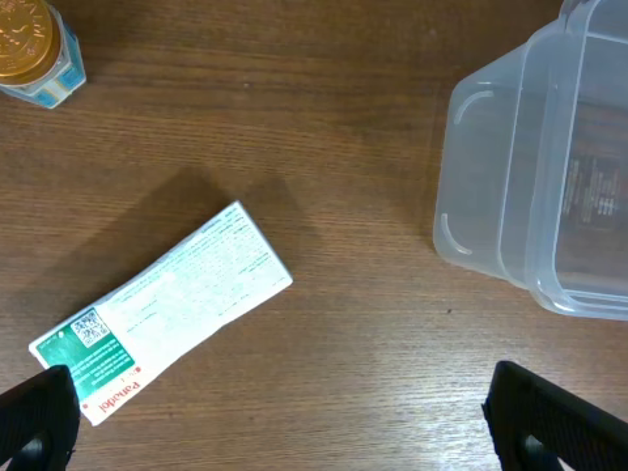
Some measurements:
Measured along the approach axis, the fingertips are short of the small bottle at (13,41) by 110 mm.
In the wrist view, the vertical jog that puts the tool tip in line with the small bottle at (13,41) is 69 mm up.
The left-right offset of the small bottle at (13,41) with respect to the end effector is 106 mm to the left.
